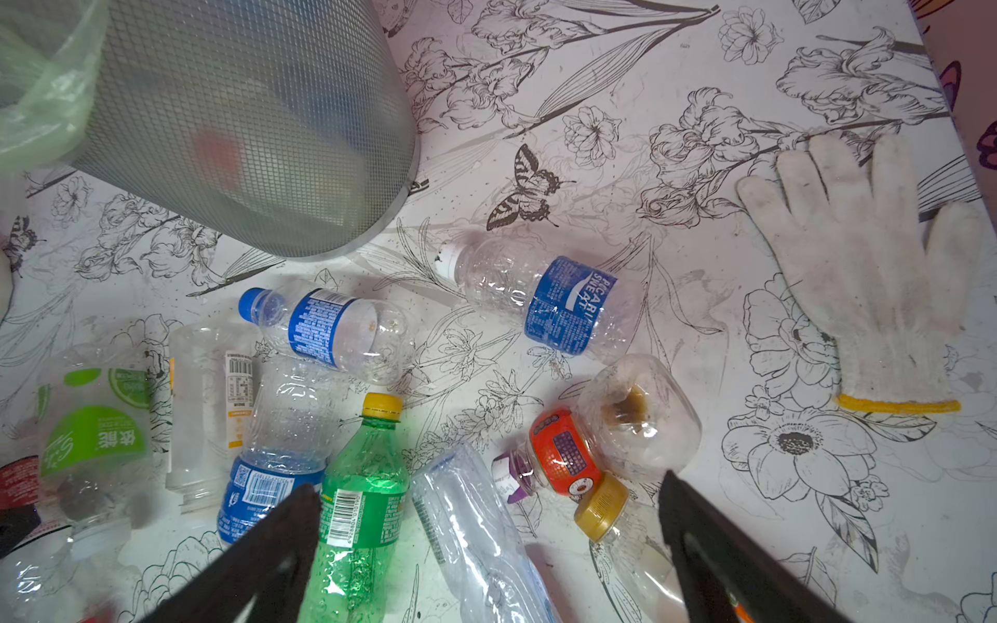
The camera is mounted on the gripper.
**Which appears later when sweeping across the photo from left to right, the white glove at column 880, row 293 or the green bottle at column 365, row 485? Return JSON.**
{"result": "the white glove"}

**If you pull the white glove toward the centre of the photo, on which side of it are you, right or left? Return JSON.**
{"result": "left"}

